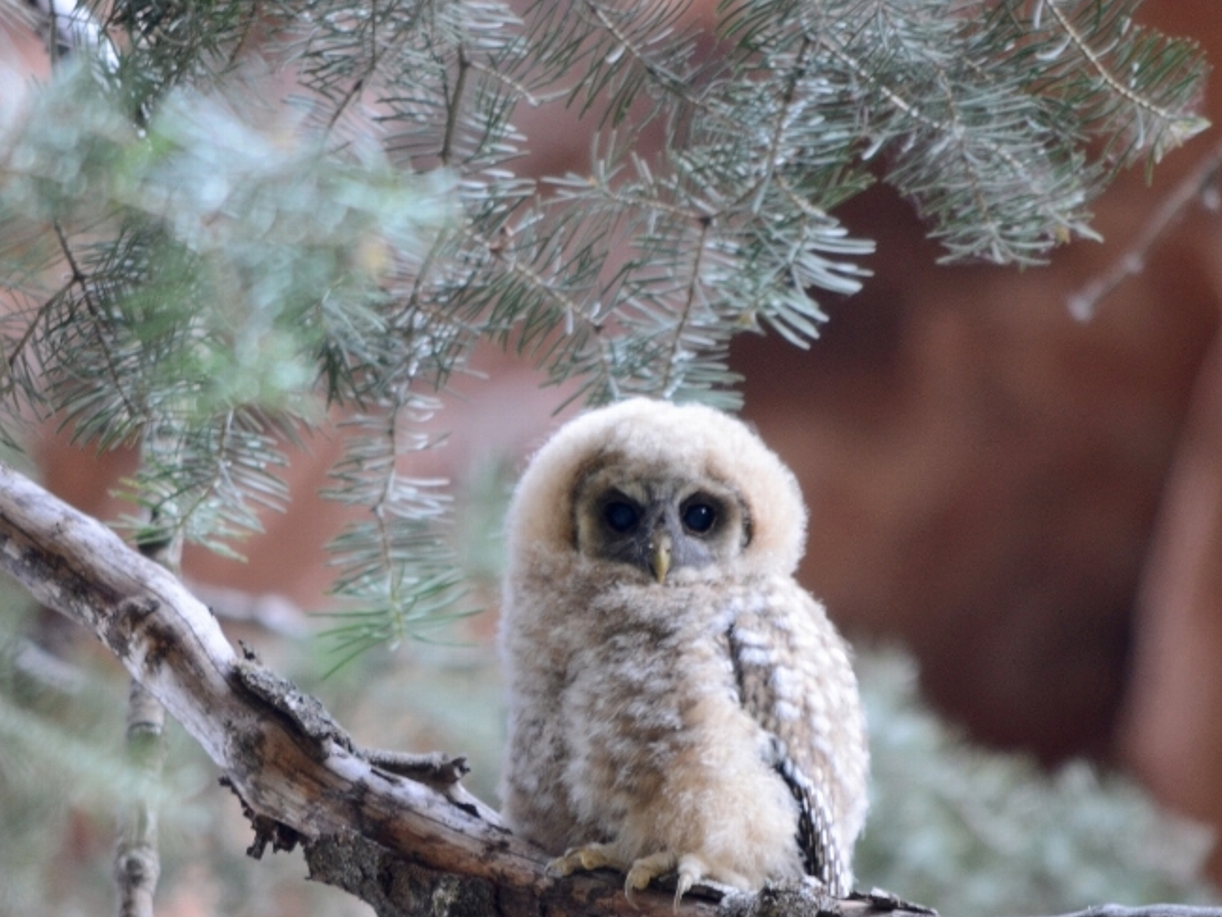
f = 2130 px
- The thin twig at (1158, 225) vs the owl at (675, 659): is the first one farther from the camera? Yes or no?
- yes
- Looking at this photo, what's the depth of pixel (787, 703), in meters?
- around 1.030 meters
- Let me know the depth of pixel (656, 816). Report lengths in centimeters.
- around 97.0 centimeters
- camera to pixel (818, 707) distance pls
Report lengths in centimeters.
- around 104.7 centimeters
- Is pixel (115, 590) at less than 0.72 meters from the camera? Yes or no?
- no
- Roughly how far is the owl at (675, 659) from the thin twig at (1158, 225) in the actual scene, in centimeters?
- around 40.7 centimeters
